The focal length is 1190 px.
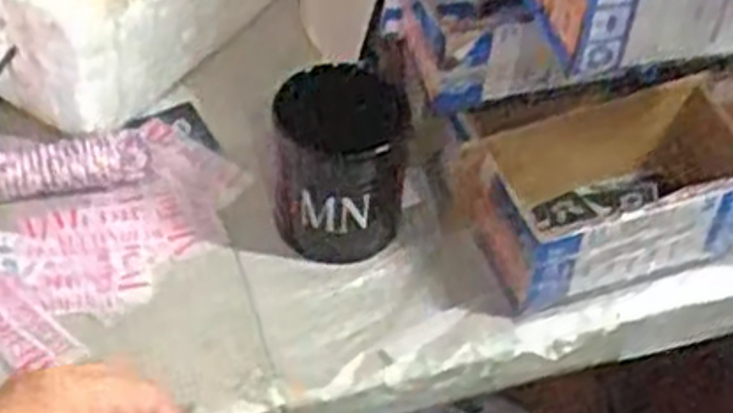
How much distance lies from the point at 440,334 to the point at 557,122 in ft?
0.512

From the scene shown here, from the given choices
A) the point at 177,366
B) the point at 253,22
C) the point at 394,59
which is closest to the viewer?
the point at 177,366

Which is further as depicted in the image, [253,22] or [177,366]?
[253,22]

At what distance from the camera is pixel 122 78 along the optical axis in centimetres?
78.7

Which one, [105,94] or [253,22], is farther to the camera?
[253,22]

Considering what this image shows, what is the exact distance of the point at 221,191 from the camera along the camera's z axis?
788mm

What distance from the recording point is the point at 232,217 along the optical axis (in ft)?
2.532

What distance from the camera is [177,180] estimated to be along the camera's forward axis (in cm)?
79.9

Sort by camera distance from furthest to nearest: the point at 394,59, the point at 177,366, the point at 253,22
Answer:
the point at 253,22, the point at 394,59, the point at 177,366

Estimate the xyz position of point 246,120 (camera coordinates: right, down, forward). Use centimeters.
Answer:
(-9.2, -6.6, 92.0)

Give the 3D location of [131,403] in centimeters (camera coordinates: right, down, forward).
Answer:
(-10.0, 8.4, 50.9)

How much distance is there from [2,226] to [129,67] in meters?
0.131

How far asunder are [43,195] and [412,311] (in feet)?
0.836

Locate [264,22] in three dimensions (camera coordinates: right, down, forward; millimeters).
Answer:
(-77, -139, 905)

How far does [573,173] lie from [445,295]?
0.407 feet

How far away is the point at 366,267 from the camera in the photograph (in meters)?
0.756

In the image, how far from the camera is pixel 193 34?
838 millimetres

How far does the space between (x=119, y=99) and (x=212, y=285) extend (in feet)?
0.498

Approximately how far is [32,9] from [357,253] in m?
0.252

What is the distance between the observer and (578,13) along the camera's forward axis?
60.4 centimetres

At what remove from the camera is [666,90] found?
0.758 metres

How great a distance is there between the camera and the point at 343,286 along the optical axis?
746mm

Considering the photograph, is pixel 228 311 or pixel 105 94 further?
pixel 105 94
